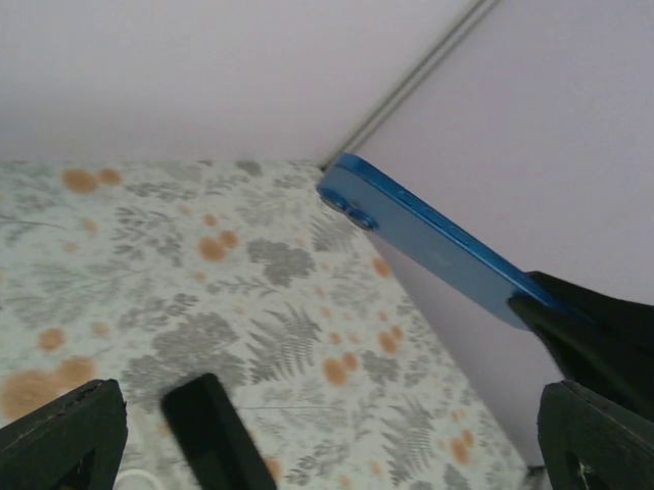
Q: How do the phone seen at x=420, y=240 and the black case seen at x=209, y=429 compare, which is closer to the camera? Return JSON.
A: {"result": "phone"}
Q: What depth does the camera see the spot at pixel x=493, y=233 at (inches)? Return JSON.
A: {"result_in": 31.9}
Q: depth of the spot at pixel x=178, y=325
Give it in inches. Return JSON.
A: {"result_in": 19.8}
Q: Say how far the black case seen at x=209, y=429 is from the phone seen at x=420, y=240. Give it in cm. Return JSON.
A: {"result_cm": 34.4}
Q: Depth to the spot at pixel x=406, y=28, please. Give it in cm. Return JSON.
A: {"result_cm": 71.4}
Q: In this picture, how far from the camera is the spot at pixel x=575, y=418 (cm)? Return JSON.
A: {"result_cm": 8.0}
